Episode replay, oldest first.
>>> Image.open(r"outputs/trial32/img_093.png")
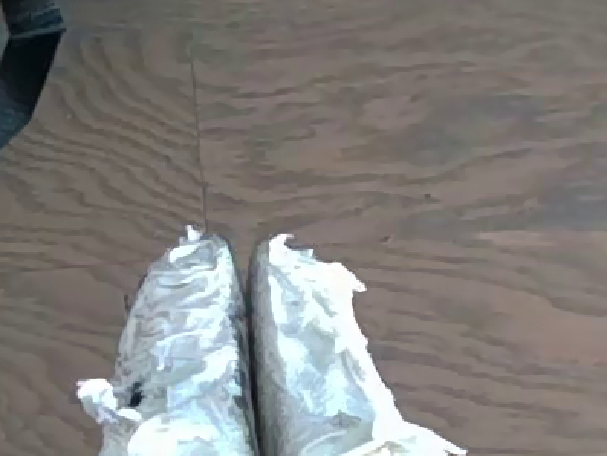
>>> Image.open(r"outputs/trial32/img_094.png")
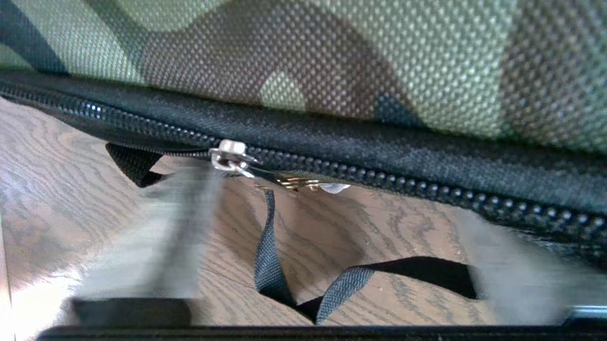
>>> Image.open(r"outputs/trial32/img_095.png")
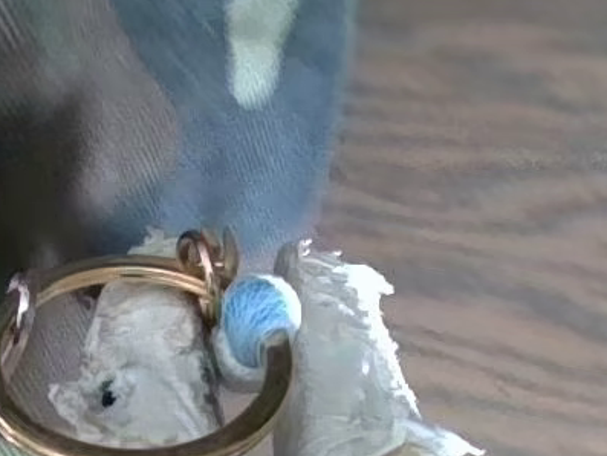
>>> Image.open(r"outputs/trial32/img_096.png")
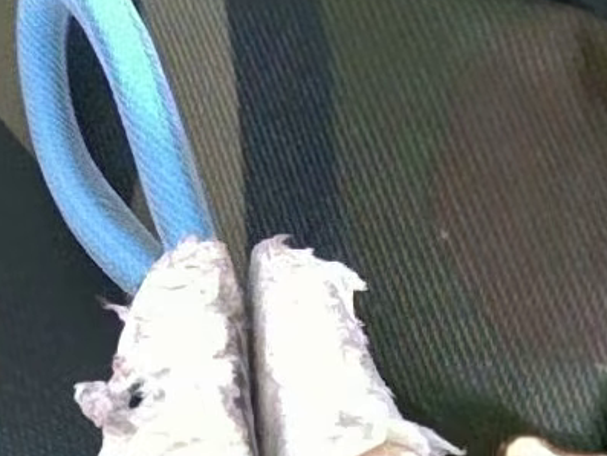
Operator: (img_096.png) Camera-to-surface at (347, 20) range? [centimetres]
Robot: About 15.9cm.
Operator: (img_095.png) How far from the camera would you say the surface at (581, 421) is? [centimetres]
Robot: About 24.5cm.
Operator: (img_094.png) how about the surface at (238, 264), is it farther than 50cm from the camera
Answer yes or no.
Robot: No.
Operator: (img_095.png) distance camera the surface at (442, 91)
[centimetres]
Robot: About 24.9cm.
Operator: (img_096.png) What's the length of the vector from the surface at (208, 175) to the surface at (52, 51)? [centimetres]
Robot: About 3.5cm.
